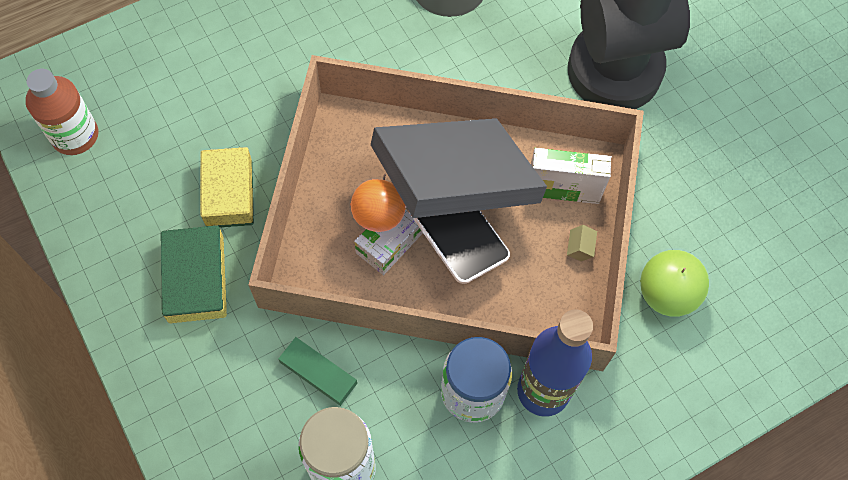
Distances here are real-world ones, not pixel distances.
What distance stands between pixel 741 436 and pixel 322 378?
0.466 metres

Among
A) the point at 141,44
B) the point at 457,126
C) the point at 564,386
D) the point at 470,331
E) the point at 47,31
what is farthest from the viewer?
the point at 47,31

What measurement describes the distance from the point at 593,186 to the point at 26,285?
980 millimetres

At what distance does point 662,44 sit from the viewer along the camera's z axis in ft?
3.740

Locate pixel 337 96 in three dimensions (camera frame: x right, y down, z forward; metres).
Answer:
(-0.109, -0.181, 1.244)

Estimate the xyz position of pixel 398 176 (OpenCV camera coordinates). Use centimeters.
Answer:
(-2.7, -6.8, 106.2)

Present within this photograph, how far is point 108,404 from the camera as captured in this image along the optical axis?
1.823m

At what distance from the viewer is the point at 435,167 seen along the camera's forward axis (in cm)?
107.3

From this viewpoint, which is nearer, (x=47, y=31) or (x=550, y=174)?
(x=550, y=174)

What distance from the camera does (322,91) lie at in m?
1.242

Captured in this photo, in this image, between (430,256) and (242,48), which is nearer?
(430,256)

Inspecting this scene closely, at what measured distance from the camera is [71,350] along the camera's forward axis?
5.661ft

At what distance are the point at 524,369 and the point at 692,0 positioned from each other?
0.591 meters

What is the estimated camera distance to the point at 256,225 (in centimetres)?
117.5

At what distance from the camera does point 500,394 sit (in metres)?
1.015

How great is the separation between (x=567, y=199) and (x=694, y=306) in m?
0.200

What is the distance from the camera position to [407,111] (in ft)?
4.058
